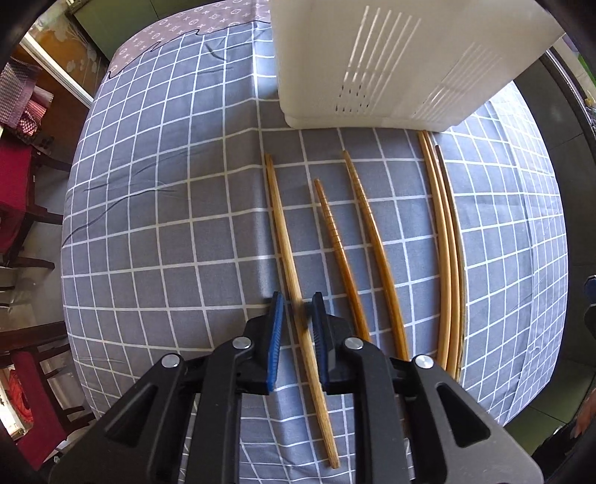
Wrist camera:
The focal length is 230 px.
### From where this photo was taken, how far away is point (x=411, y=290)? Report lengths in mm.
131

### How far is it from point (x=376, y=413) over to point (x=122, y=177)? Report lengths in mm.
202

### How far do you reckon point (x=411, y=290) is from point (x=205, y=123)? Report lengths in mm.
180

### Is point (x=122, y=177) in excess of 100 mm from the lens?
yes

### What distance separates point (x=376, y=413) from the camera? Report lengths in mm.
46

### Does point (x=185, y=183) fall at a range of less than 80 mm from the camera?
no

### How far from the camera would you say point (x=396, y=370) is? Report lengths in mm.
67

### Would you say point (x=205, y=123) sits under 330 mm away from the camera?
yes

